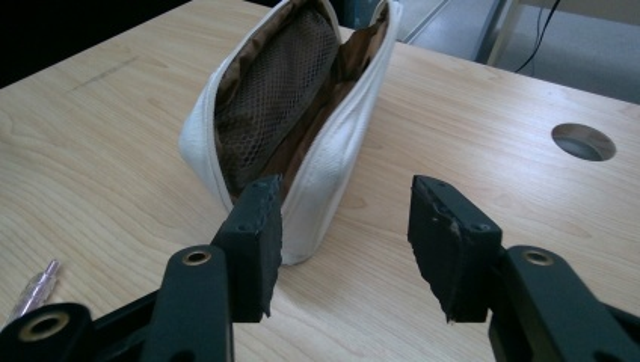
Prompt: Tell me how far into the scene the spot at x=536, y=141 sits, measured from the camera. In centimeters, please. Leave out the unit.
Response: 29.0

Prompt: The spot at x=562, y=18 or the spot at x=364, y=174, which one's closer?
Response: spot at x=364, y=174

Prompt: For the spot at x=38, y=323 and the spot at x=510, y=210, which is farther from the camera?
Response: spot at x=510, y=210

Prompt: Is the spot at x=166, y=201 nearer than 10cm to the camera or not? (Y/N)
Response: N

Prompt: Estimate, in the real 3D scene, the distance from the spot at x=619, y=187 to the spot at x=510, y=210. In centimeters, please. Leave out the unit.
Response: 9.4

